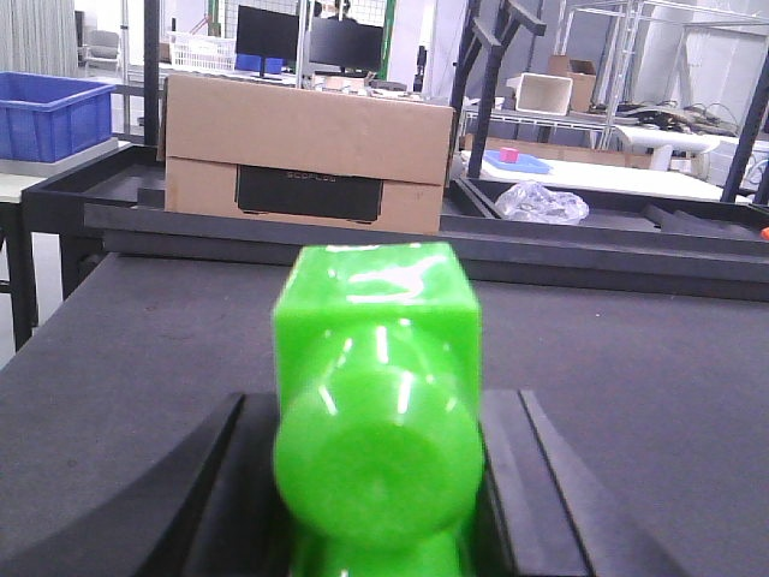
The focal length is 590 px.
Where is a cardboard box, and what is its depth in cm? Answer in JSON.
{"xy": [255, 150], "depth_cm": 93.7}
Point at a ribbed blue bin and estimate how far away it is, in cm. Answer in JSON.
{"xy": [54, 117], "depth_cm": 140.5}
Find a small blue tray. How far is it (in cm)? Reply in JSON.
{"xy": [526, 162], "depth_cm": 231.2}
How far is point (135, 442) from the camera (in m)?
0.554
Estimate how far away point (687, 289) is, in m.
1.080
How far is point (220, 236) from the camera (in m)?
0.946
